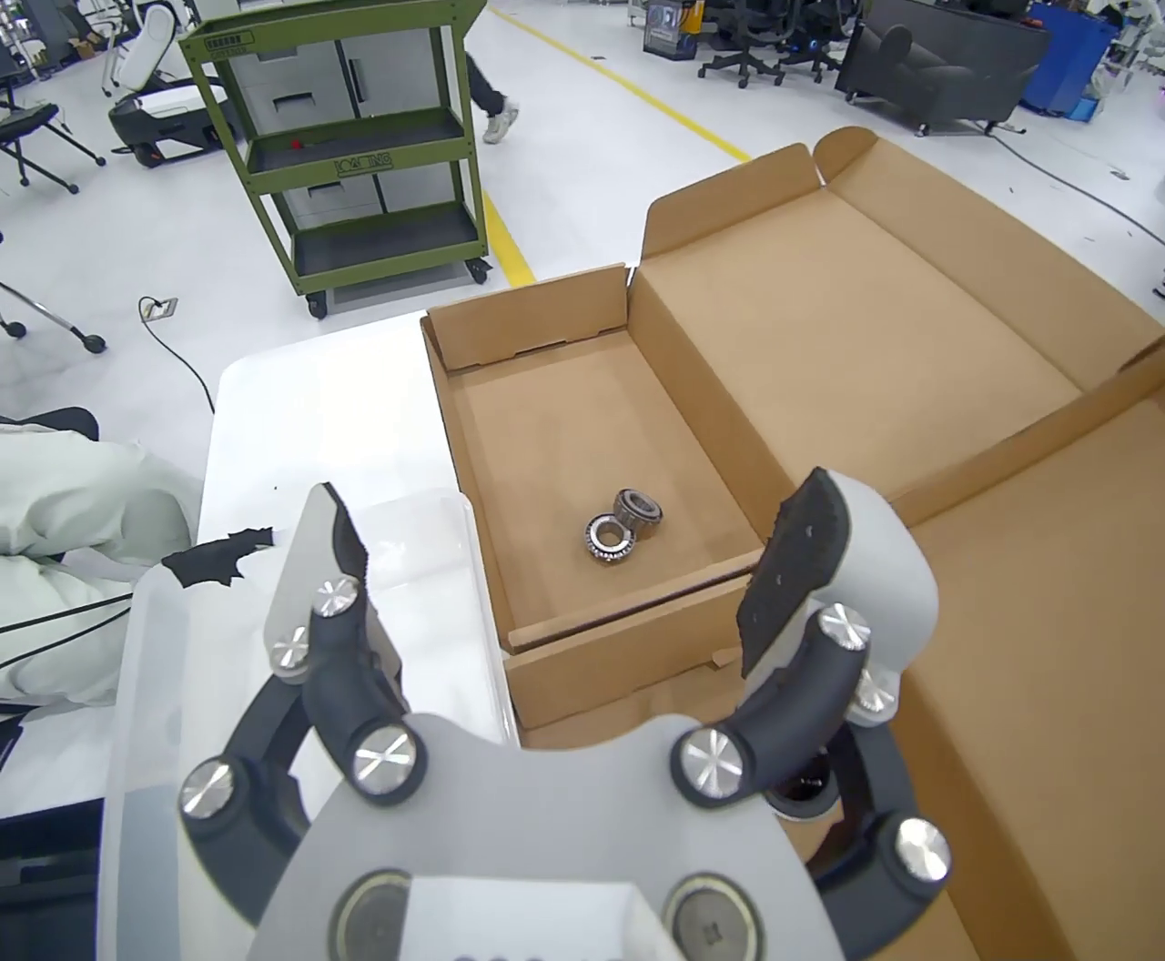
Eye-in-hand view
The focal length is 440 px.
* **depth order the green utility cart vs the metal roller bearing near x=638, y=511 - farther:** the green utility cart
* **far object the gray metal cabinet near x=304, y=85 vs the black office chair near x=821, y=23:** the black office chair
